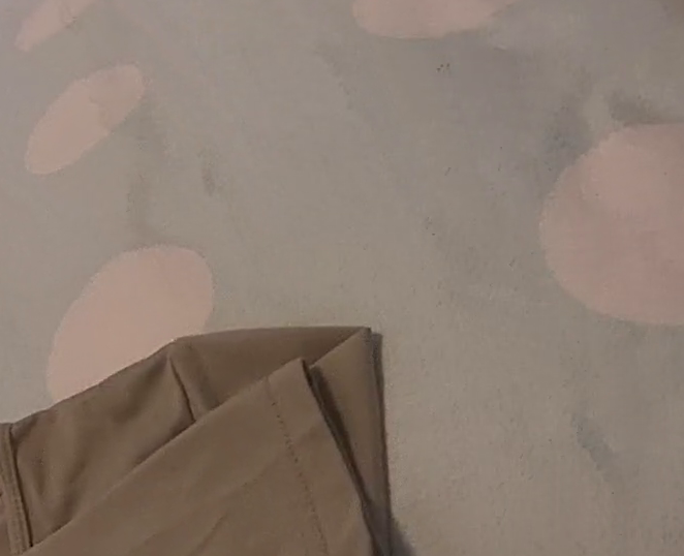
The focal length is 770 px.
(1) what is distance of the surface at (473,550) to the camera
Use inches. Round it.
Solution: About 7 inches
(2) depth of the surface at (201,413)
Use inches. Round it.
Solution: About 9 inches
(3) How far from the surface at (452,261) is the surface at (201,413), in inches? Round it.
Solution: About 3 inches
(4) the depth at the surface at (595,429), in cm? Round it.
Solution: About 18 centimeters
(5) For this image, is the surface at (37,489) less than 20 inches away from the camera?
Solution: Yep
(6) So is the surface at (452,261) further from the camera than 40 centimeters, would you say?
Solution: Nope
